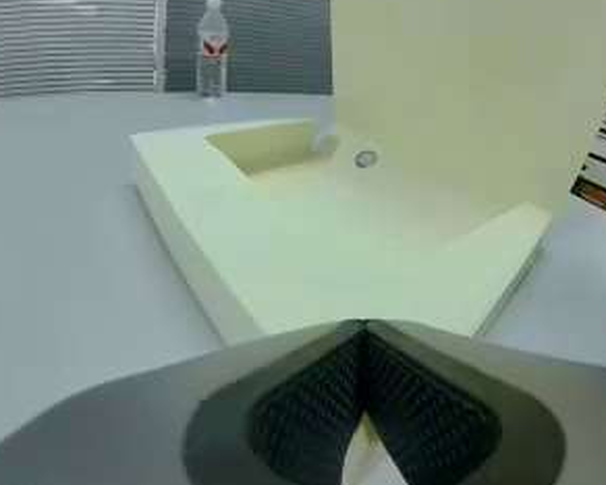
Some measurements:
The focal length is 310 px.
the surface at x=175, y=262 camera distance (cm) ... 23
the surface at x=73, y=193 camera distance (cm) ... 29
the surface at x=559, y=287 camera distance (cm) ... 22
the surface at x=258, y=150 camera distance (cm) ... 36
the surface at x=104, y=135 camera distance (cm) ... 43
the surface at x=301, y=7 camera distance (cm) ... 109
